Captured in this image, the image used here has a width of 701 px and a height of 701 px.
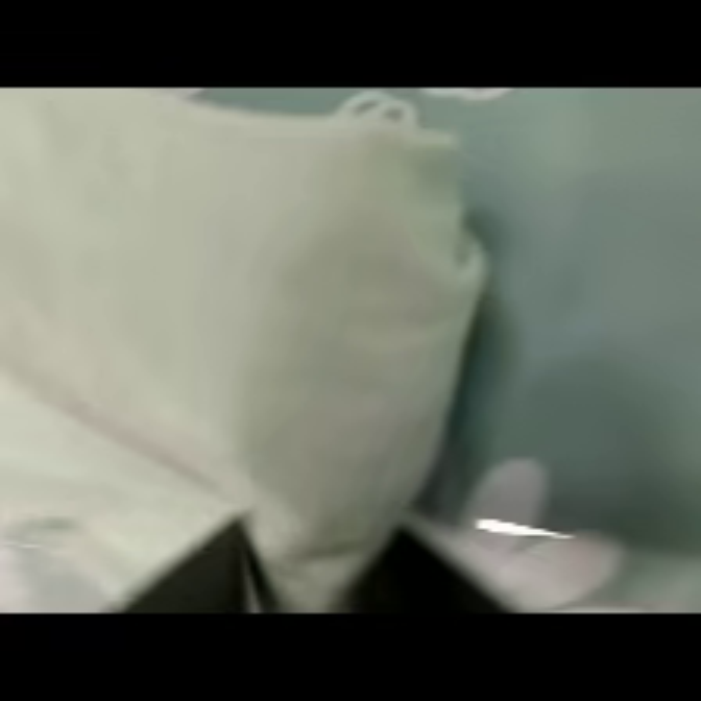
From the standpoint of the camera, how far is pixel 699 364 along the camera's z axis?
9.6cm
